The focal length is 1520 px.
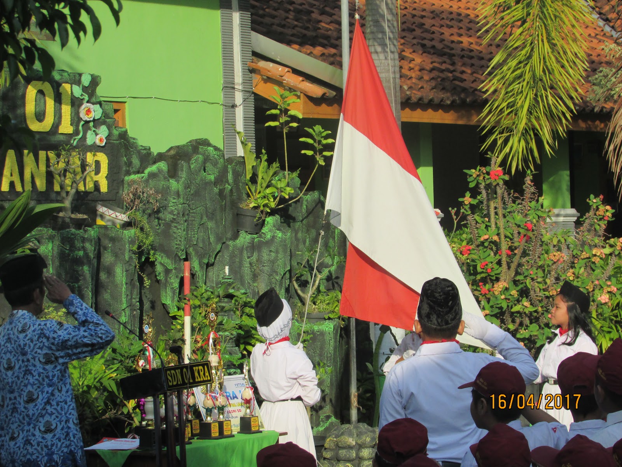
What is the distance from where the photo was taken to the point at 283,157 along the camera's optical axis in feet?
76.3

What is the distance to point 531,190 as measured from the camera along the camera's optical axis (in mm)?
16687

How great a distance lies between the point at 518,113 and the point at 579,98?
520cm

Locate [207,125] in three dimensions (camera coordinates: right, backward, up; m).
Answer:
(-1.30, -19.02, 1.35)

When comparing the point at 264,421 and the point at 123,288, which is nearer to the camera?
the point at 264,421

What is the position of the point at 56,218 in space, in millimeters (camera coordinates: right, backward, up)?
(-2320, -13844, 140)

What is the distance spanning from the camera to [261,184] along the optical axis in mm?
16437

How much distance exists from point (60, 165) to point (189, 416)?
14.7 ft

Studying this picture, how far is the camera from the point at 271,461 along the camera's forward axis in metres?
5.43

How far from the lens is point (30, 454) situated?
7.35 m

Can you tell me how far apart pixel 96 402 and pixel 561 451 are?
24.9ft

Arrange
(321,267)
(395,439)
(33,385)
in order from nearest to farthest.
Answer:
(395,439)
(33,385)
(321,267)

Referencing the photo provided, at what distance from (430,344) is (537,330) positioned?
346 inches

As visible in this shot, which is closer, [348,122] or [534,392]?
[348,122]

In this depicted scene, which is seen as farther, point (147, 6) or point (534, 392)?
point (147, 6)

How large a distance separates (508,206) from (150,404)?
25.6 ft

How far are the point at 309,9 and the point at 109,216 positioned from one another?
9.33 metres

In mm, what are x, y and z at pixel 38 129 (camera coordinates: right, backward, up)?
(-2504, -13961, 953)

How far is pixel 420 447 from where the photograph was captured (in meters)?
5.72

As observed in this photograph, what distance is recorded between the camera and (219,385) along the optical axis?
1052 cm

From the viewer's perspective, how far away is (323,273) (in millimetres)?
16406

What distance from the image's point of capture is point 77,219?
14.0 metres

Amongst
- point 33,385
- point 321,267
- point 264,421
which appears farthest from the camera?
point 321,267
